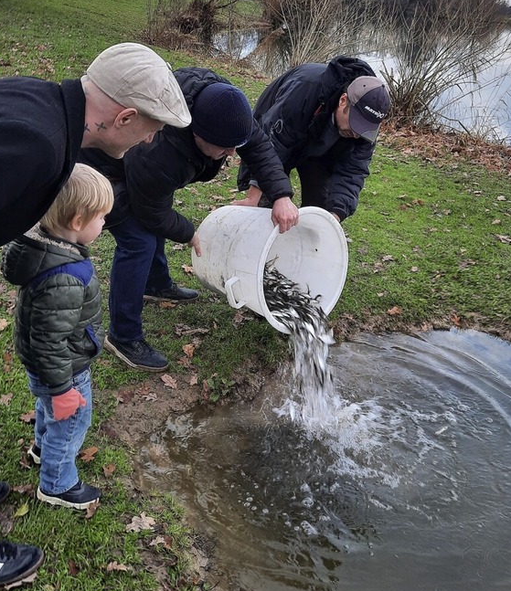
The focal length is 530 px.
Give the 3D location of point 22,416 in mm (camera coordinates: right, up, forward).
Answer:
(-1517, -785, 3460)

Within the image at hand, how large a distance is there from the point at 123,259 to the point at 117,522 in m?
1.74

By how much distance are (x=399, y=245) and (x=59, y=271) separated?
520 cm

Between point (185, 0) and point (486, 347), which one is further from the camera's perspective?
point (185, 0)

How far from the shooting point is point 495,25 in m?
11.7

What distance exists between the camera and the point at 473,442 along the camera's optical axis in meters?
3.81

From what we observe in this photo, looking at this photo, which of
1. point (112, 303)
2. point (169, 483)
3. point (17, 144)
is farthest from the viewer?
point (112, 303)

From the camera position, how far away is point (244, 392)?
418 cm

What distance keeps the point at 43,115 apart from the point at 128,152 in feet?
4.86

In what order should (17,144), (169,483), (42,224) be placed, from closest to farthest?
1. (17,144)
2. (42,224)
3. (169,483)

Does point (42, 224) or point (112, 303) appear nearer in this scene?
point (42, 224)

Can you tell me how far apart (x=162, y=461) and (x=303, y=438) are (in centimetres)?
101

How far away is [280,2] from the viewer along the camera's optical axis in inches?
644

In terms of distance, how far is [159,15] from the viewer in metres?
20.3

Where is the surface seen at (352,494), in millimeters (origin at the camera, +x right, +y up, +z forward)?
(617, -1268, 3345)

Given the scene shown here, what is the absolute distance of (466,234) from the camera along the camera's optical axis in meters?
7.09

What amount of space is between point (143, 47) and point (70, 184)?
2.20 ft

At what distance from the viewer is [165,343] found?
14.4 feet

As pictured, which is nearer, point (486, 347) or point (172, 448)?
point (172, 448)

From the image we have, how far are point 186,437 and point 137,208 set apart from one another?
63.3 inches

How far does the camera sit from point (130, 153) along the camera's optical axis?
3.23 m

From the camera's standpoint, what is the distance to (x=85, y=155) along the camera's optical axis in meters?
3.30

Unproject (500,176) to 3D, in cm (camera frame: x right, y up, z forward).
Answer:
(444, 215, 942)
